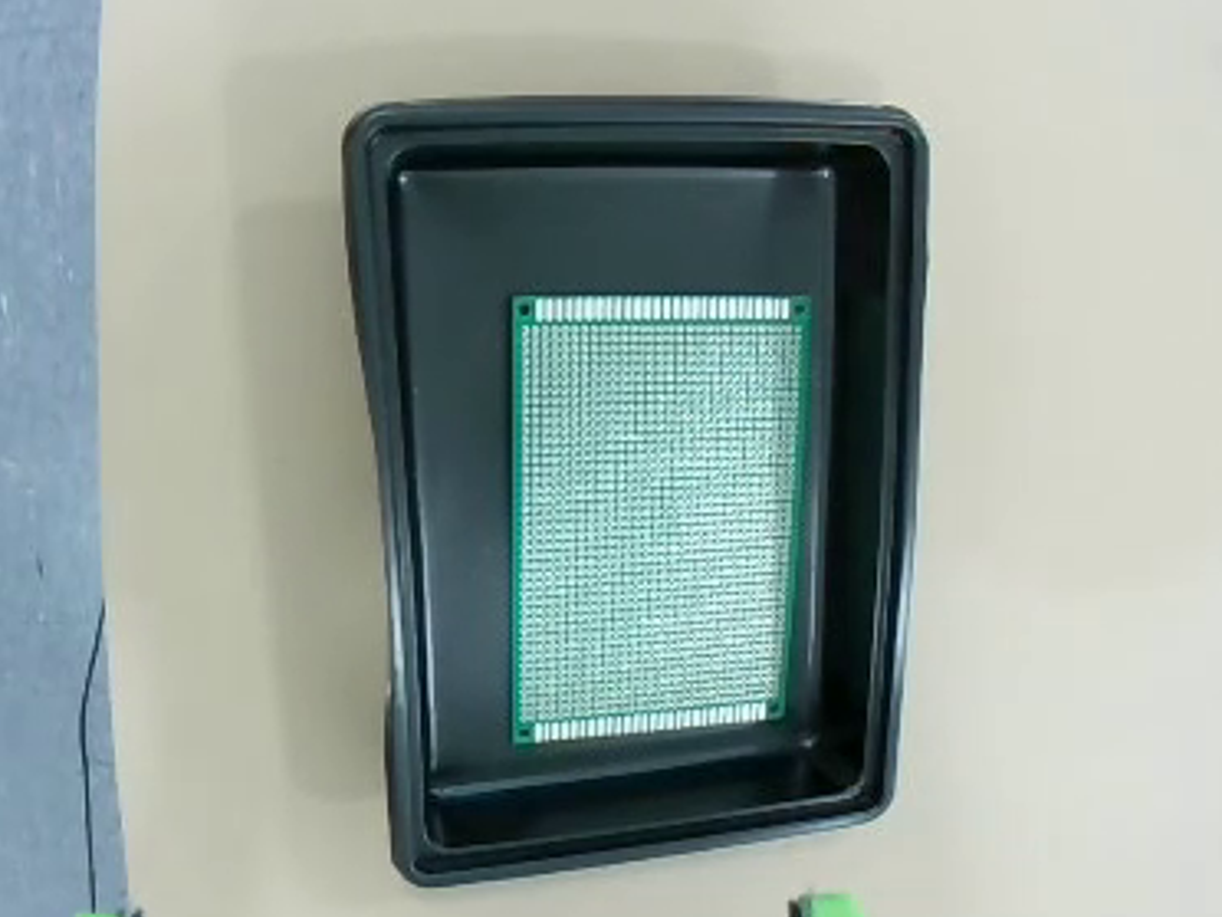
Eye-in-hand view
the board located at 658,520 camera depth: 31 centimeters
